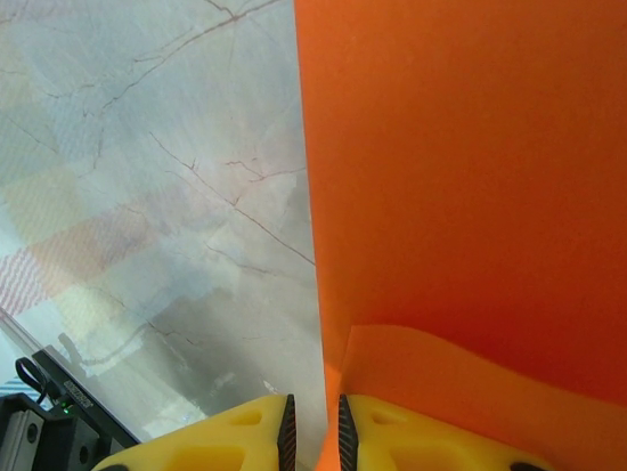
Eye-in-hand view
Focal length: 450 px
Prompt: Find the depth of the spot at pixel (567,397). In millimeters, please.
Response: 60 millimeters

Prompt: Estimate the distance between the camera and the spot at pixel (539,16). In millimeters, please.
Response: 46 millimeters

Prompt: Give me the range from the camera to the spot at pixel (369,123). In millimeters, please.
Response: 65 millimeters

Prompt: Give me the depth of the spot at pixel (597,23). In millimeters, please.
Response: 43 millimeters

Prompt: how far the spot at pixel (86,392) from the spot at pixel (597,23)
In millimeters, please.
Response: 422 millimeters

Prompt: Depth estimate for the spot at pixel (471,317), please. In millimeters, please.
Response: 66 millimeters

Prompt: What's the z-distance of the spot at pixel (562,22) from the camera? In millimeters, please.
Response: 45 millimeters

